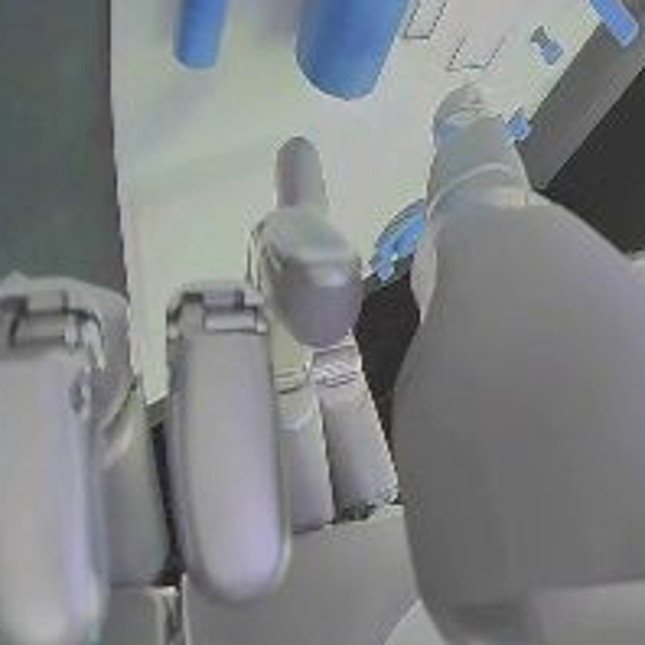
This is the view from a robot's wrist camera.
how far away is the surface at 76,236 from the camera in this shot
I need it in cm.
16.7 centimetres
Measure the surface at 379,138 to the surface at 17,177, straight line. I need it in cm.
18.6 centimetres
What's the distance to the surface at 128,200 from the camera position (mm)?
167 millimetres
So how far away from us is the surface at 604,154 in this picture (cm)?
66.8 centimetres
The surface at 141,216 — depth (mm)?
180 millimetres
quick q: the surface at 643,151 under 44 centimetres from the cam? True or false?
False
